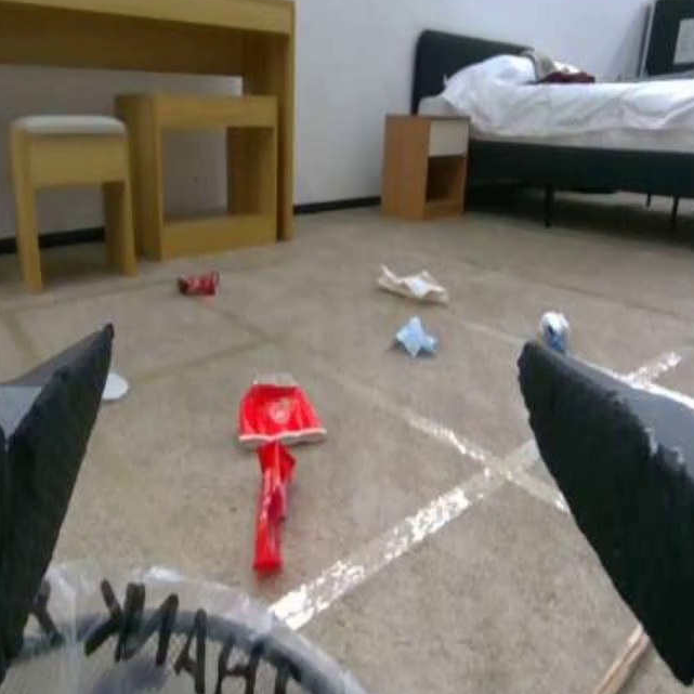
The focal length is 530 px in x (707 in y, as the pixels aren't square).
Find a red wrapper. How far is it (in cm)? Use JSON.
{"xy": [194, 284], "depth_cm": 173.0}
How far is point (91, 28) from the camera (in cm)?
202.5
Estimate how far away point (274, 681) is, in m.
0.249
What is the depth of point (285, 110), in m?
2.346
